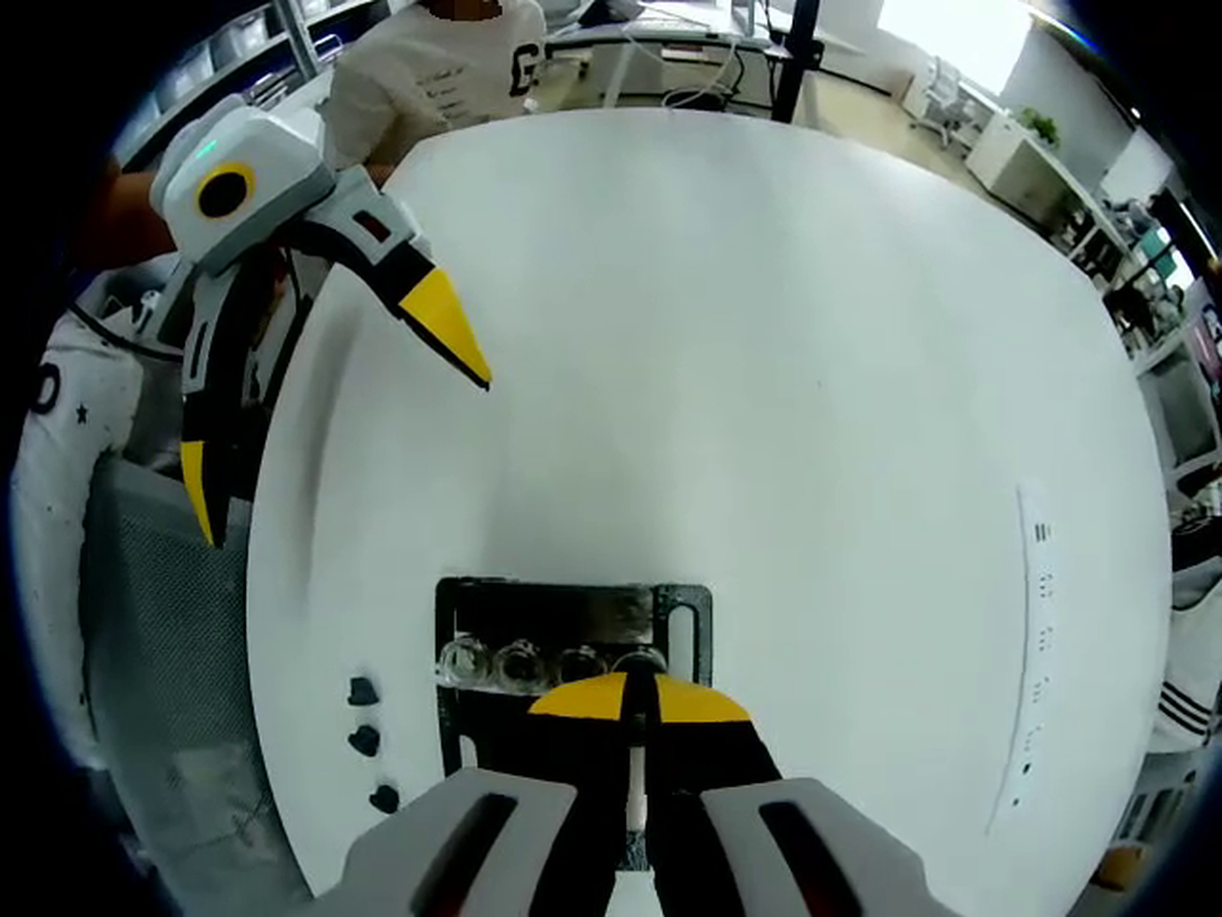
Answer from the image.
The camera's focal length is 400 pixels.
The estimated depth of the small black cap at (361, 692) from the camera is 16.8 centimeters.
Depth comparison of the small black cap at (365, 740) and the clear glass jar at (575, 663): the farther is the small black cap.
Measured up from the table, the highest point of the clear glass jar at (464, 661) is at 5.1 centimeters.
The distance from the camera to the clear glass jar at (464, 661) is 13.9 centimeters.
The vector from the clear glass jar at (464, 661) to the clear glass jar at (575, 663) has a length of 4.5 centimeters.
